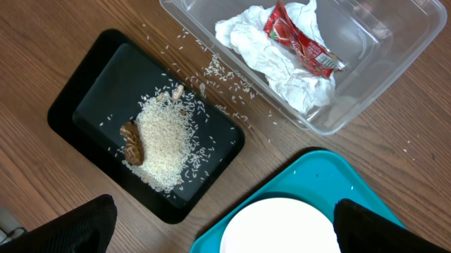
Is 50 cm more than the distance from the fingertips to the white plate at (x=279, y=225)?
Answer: yes
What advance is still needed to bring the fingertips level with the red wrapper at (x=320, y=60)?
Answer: 23.8 cm
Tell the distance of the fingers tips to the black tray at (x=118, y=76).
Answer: 35.3 cm
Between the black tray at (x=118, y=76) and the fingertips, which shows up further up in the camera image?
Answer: the black tray at (x=118, y=76)
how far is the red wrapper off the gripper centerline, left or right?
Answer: right: 12.3 cm
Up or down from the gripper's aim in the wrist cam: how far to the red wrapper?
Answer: up: 2.0 cm
